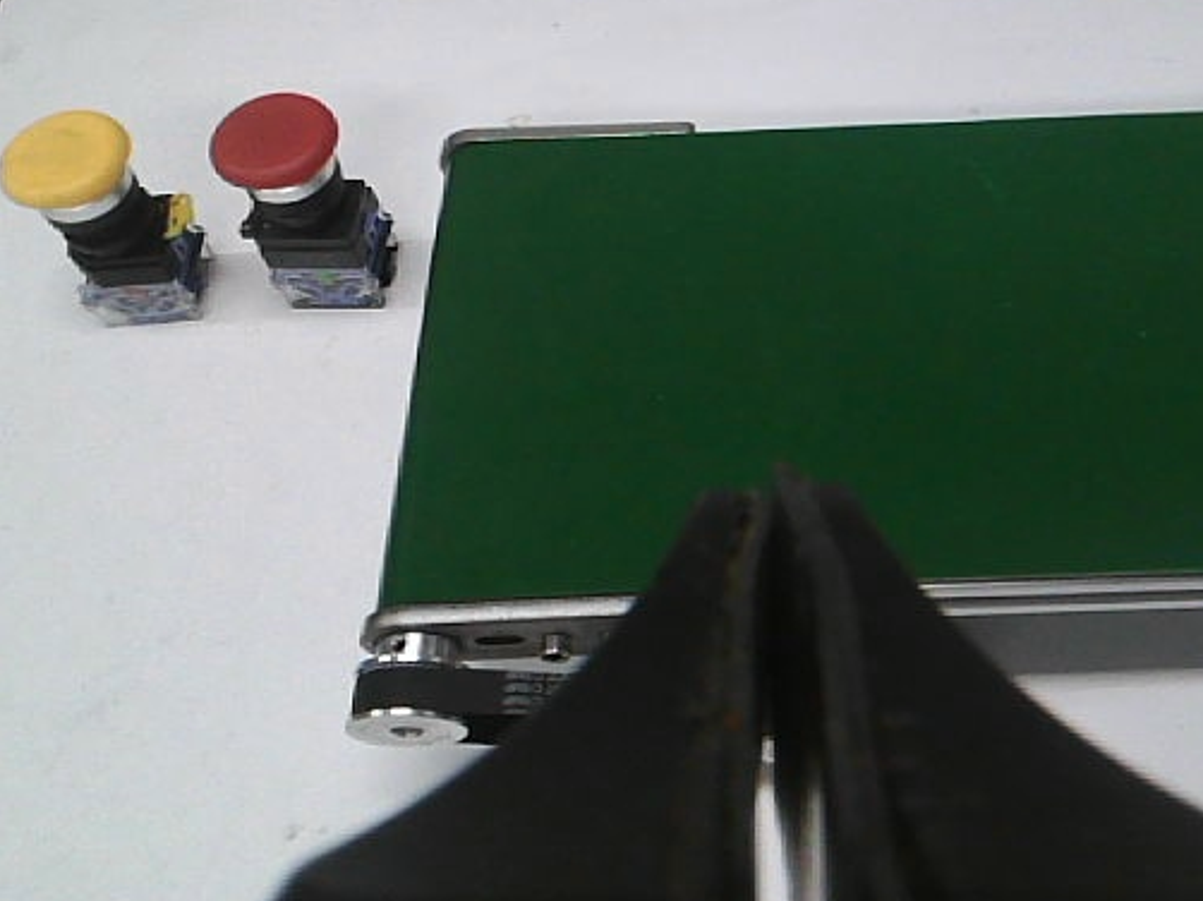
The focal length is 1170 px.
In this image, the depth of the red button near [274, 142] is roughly three hundred sixty-two millimetres.
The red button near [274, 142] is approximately thirty-seven millimetres in width.
